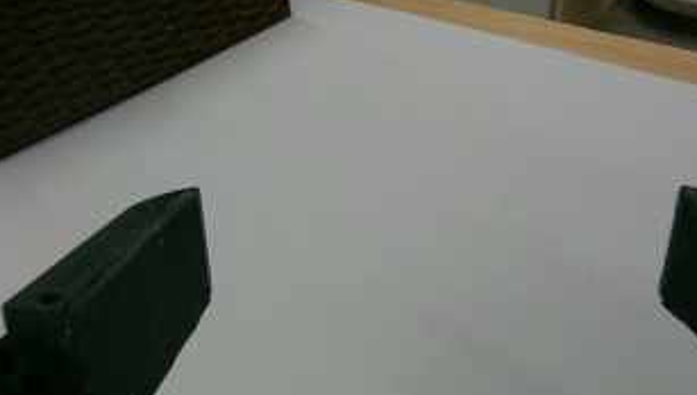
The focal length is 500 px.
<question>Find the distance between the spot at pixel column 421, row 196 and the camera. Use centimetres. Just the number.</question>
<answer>30.7</answer>
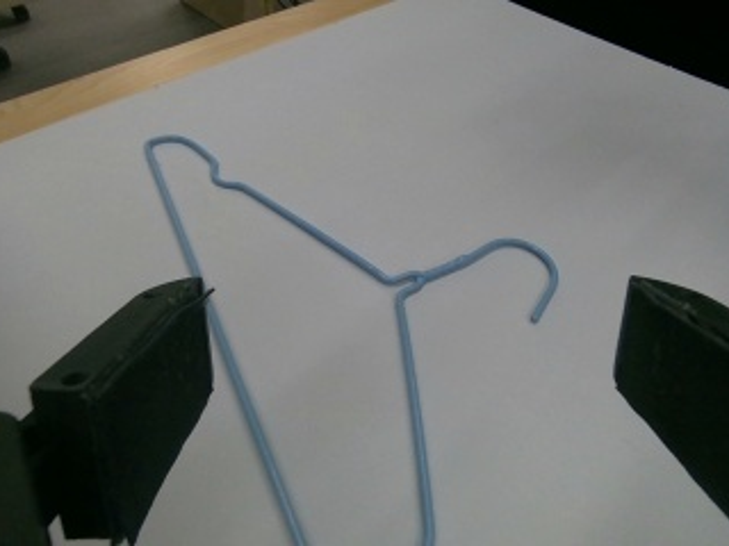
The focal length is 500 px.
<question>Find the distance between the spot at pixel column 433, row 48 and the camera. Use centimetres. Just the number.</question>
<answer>47.7</answer>
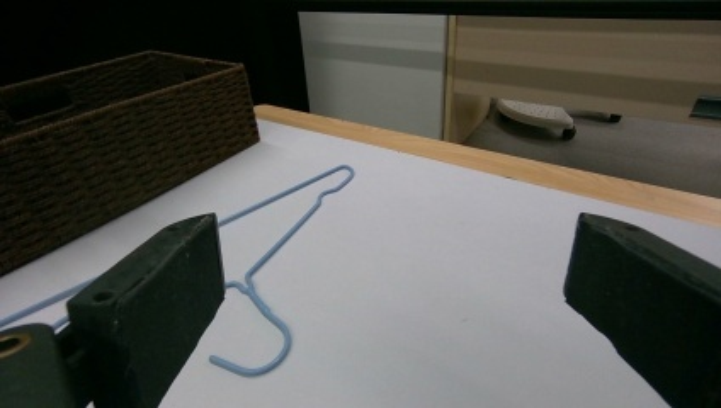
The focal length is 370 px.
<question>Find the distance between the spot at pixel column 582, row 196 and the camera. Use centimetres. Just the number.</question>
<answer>40.0</answer>
